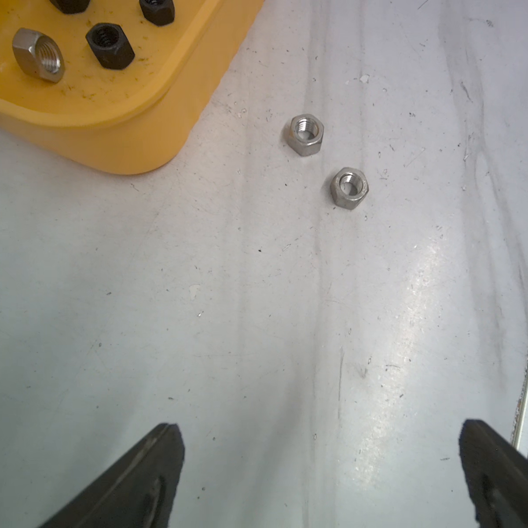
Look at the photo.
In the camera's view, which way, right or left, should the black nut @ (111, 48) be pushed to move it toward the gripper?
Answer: right
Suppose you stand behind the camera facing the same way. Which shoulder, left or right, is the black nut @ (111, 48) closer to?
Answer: left
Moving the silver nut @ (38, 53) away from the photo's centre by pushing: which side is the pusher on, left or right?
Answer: right
